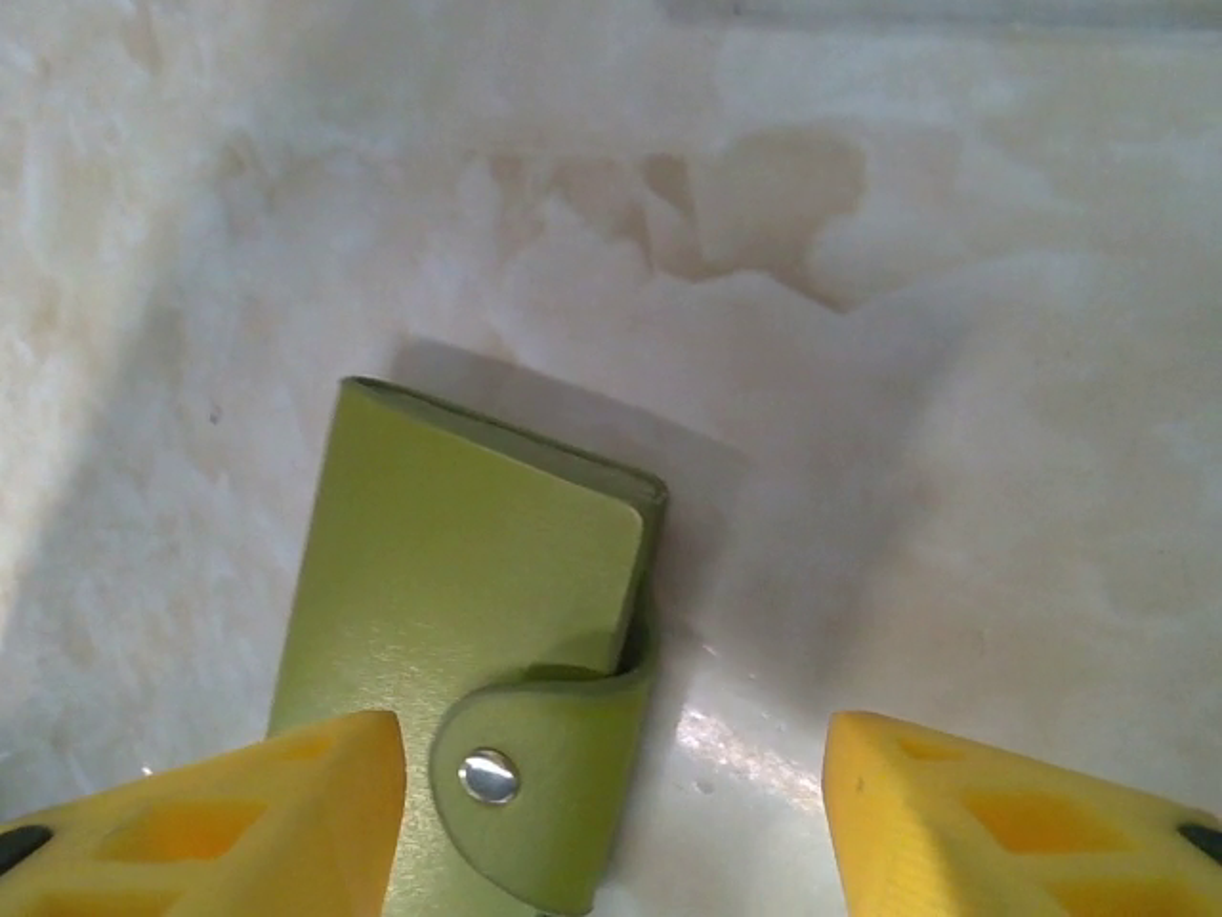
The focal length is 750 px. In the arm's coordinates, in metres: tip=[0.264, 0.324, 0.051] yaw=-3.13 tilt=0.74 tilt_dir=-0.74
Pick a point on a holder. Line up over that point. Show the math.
Holder: pixel (470, 595)
Where the gripper would land: (738, 684)
Offset right in the picture ≈ -0.042 m
Offset up in the picture ≈ 0.013 m
Picture right, in the arm's axes = (cos(yaw), sin(yaw)) = (cos(-3.13), sin(-3.13)) = (-1.000, -0.012)
Picture up, in the arm's axes = (-sin(yaw), cos(yaw)) = (0.012, -1.000)
Move = offset right × picture right + offset up × picture up = -0.042 × (-1.000, -0.012) + 0.013 × (0.012, -1.000) = (0.042, -0.012) m
Target = tip + move = (0.264, 0.324) + (0.042, -0.012) = (0.306, 0.312) m
Length of the move = √(0.042² + (-0.012)²) = 0.044 m
Lined up before moving (within 0.02 m)? 0.044 ≥ 0.02, so no
